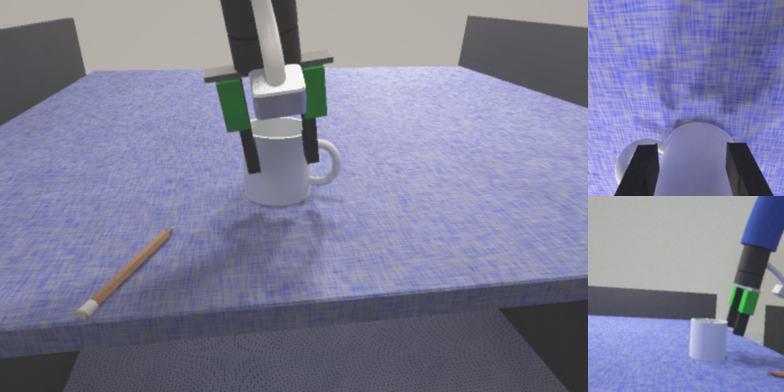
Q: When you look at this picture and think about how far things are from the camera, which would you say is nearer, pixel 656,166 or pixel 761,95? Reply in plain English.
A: Going with pixel 656,166.
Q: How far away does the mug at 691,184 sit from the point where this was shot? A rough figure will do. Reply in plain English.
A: Around 12 centimetres.
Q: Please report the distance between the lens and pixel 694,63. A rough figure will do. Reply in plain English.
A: The camera is 15 centimetres from pixel 694,63.
